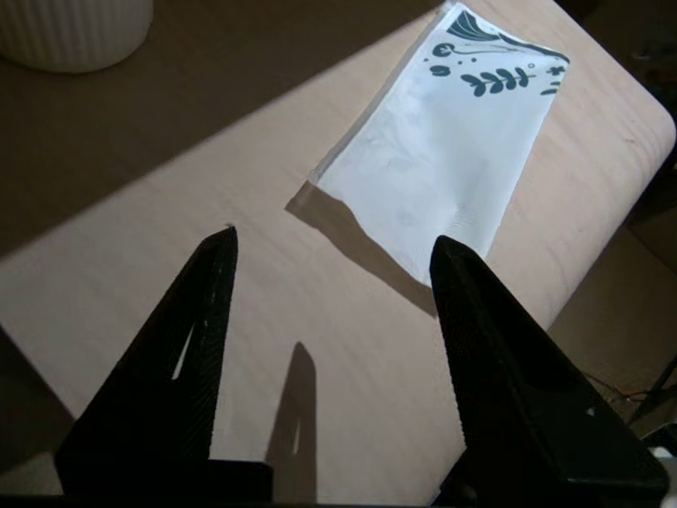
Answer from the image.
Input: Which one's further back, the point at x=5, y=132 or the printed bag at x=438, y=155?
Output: printed bag at x=438, y=155
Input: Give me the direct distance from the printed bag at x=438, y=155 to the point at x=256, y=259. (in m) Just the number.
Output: 0.14
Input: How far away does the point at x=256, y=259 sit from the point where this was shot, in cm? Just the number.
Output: 22
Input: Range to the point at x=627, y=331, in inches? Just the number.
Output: 53
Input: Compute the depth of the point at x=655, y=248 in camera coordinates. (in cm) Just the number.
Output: 145
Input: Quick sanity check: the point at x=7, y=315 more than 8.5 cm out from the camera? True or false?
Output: True
